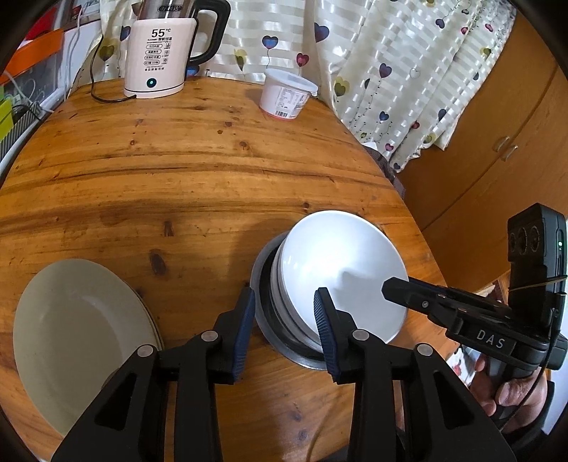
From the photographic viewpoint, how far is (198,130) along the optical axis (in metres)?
0.298

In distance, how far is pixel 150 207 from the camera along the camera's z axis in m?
0.202

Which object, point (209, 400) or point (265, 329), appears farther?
point (265, 329)

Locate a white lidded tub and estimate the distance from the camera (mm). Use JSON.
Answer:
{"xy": [287, 92], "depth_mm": 356}

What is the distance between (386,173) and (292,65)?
565mm

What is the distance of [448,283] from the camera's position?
815 mm

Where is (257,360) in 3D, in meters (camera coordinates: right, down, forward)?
(-0.021, 0.103, 0.164)

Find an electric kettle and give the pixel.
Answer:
(156, 53)

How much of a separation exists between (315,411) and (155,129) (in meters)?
0.414

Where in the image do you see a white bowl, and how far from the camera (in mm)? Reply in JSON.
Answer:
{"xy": [340, 256], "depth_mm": 183}

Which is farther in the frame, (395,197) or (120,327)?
(395,197)

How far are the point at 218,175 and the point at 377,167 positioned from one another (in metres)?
0.366

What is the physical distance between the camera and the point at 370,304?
0.162m

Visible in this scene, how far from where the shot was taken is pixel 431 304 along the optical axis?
0.125 metres

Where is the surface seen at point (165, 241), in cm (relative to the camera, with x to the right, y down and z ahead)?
(-11.3, 0.3, 19.0)

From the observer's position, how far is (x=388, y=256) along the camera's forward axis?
0.176 metres

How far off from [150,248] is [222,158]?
0.162m

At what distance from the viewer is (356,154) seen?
1.472 ft

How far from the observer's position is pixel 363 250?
0.184 m

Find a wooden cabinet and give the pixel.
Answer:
(497, 141)

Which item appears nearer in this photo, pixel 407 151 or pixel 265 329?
pixel 265 329

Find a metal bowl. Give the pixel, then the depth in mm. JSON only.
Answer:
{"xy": [262, 320], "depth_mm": 146}

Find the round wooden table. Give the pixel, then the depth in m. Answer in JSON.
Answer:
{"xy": [177, 170], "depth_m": 0.241}
